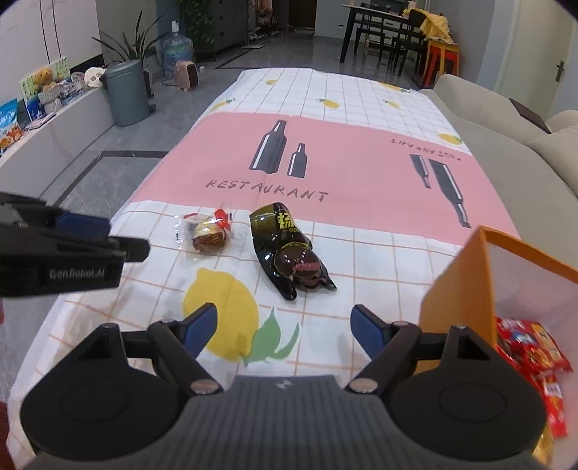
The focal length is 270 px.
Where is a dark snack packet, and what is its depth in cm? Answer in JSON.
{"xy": [285, 255], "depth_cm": 24.6}
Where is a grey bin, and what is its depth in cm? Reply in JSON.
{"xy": [123, 80], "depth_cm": 112.2}
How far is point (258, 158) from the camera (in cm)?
39.7
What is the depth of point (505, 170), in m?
0.458
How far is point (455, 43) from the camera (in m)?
1.620
